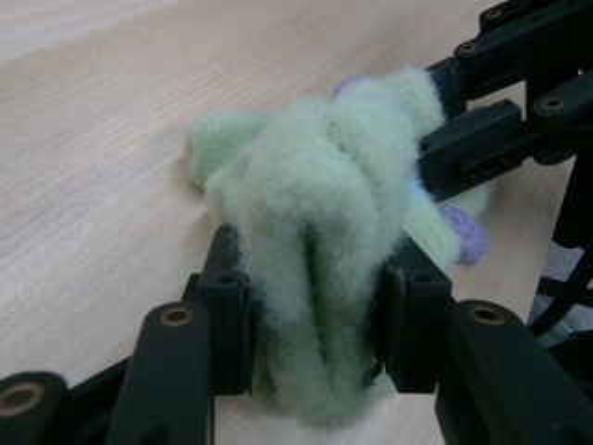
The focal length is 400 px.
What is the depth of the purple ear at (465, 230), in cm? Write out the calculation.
True span ≈ 1.5 cm
Edges: (457, 207), (476, 261)
Span in the image = √((476 − 457)² + (261 − 207)²) = 57 px
Depth = focal length × true span ÷ span in the image = 400 × 1.5 ÷ 57 = 10.5 cm
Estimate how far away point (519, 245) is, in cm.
18.7
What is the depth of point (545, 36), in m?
0.140
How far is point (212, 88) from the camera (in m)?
0.142
